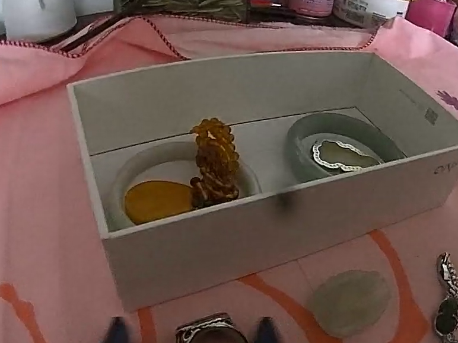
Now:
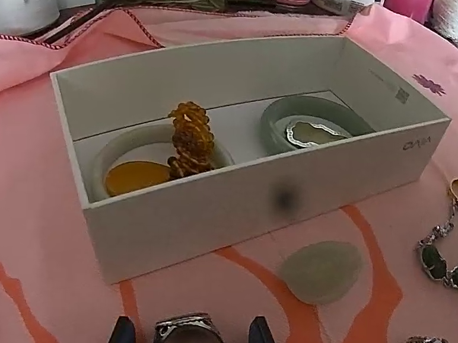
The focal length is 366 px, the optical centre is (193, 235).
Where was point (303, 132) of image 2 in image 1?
[329, 151]
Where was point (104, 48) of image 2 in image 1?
[123, 58]
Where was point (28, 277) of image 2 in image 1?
[41, 301]
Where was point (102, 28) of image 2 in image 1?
[121, 36]
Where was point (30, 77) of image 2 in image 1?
[46, 86]
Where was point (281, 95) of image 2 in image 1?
[307, 111]
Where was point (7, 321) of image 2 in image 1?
out of view
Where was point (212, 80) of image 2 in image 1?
[236, 96]
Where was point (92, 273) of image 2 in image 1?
[109, 299]
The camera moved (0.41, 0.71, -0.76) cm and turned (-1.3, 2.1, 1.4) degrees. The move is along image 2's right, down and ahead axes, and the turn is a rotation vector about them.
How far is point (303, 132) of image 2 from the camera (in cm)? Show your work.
Match in image 1: (329, 151)
Lens distortion: too large to triangulate
Depth by eye ≈ 19.3 cm
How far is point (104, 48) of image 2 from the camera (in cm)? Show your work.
Match in image 1: (123, 58)
Lens distortion: too large to triangulate
Depth by eye ≈ 25.4 cm
